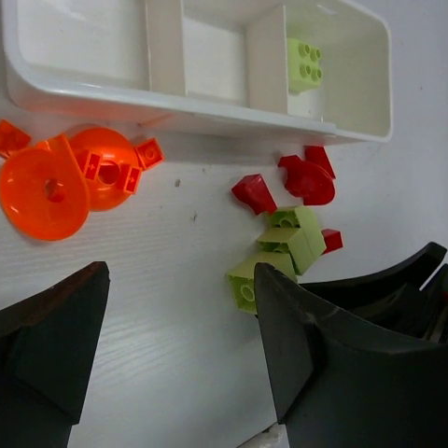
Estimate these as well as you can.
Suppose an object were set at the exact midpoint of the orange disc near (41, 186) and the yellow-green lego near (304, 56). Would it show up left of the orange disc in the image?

No

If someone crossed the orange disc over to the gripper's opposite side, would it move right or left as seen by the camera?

Right

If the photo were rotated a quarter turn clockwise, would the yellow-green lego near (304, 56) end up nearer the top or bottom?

Bottom

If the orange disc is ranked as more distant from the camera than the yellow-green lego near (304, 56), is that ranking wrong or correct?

Wrong

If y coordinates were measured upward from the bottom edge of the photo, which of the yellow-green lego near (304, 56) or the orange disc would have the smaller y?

The orange disc

